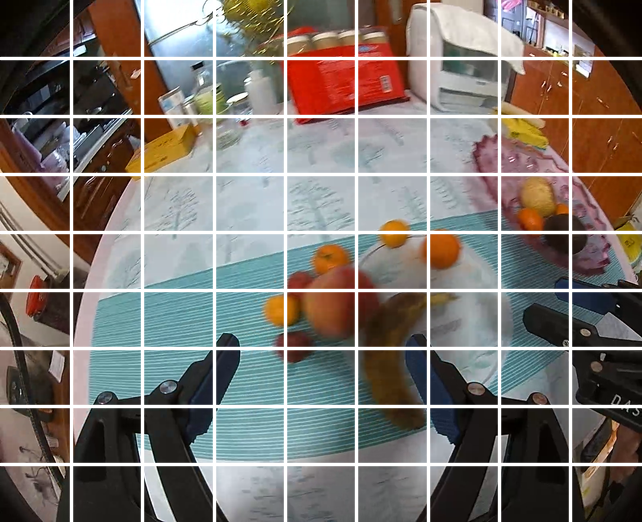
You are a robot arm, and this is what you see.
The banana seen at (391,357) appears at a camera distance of 19.3 centimeters.
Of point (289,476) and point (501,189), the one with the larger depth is point (501,189).
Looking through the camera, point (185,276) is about 29.6 centimeters away.
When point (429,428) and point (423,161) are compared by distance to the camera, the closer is point (429,428).
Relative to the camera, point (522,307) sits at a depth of 22.0 centimeters.
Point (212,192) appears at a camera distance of 37.6 centimeters.
